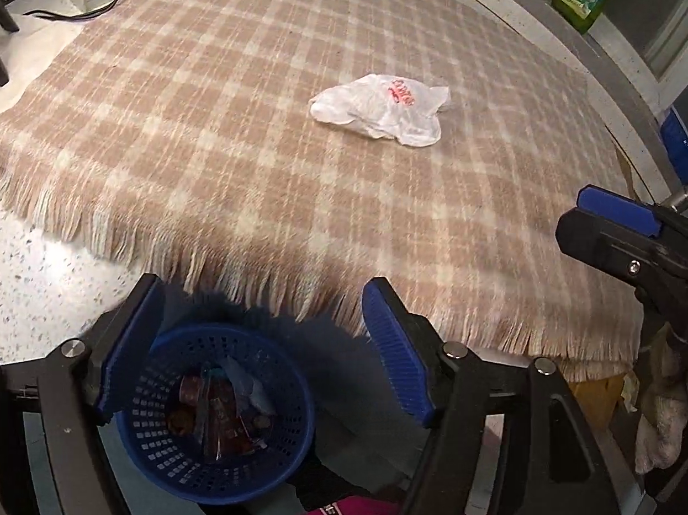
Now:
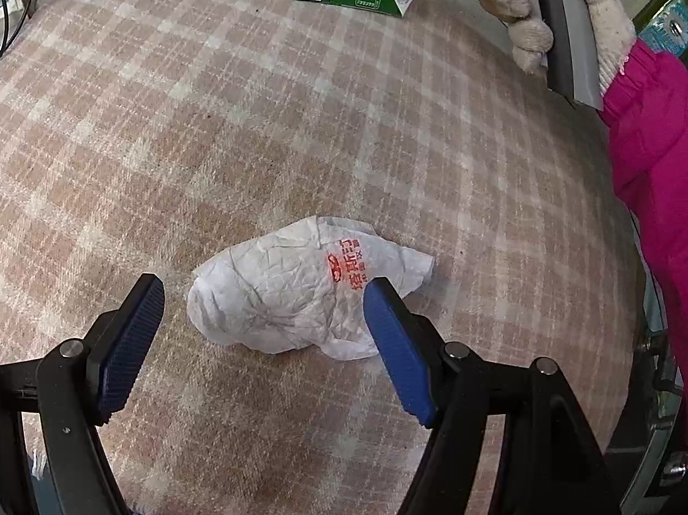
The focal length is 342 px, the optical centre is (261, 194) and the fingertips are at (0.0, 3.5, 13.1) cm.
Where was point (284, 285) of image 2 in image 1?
[368, 101]
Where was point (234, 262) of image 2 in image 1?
[334, 92]
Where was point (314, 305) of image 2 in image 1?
[388, 113]
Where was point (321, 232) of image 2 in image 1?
[379, 78]
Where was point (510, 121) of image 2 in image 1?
[480, 45]
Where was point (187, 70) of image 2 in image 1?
[267, 11]
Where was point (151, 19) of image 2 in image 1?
out of view
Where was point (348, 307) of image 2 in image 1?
[408, 116]
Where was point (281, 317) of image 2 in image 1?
[371, 119]
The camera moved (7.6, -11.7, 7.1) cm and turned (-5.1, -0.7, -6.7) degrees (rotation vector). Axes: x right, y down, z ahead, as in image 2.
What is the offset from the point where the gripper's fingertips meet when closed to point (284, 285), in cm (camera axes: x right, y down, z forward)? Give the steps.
Match in image 1: (368, 101)
Lens distortion: small
Corrected for the turn = (368, 101) rotated by (5.1, 0.7, 6.7) degrees = (388, 81)
Shift in y = 81 - 285 = -204 px
Pixels from centre = 81 - 194 = -113 px
Depth = (focal length × move down - pixels from centre × move ahead) / shift = (342 × (-11.7) - (-113) × 7.1) / (-204) = (-4001.4 - (-802.3)) / (-204) = -3199.1 / (-204) = 15.7 cm
Right of the camera = (x - centre x) × depth / focal length = (284 - 261) × 15.7 / 342 = 1.1 cm
Down from the camera = (y - centre y) × depth / focal length = (285 - 194) × 15.7 / 342 = 4.2 cm
Offset = (right, down, depth) - fingertips = (1.1, 4.2, 15.7) - (0.0, 3.5, 13.1) = (1.1, 0.7, 2.6) cm
Would closing now pinch that exact spot? no
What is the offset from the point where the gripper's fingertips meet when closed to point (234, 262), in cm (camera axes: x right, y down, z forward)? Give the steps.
Match in image 1: (334, 92)
Lens distortion: small
Corrected for the turn = (334, 92) rotated by (5.1, 0.7, 6.7) degrees = (354, 67)
Shift in y = 67 - 262 = -195 px
Pixels from centre = 67 - 194 = -127 px
Depth = (focal length × move down - pixels from centre × move ahead) / shift = (342 × (-11.7) - (-127) × 7.1) / (-195) = (-4001.4 - (-901.7)) / (-195) = -3099.7 / (-195) = 15.9 cm
Right of the camera = (x - centre x) × depth / focal length = (234 - 261) × 15.9 / 342 = -1.3 cm
Down from the camera = (y - centre y) × depth / focal length = (262 - 194) × 15.9 / 342 = 3.2 cm
Offset = (right, down, depth) - fingertips = (-1.3, 3.2, 15.9) - (0.0, 3.5, 13.1) = (-1.3, -0.3, 2.8) cm
Would closing now pinch that exact spot? no
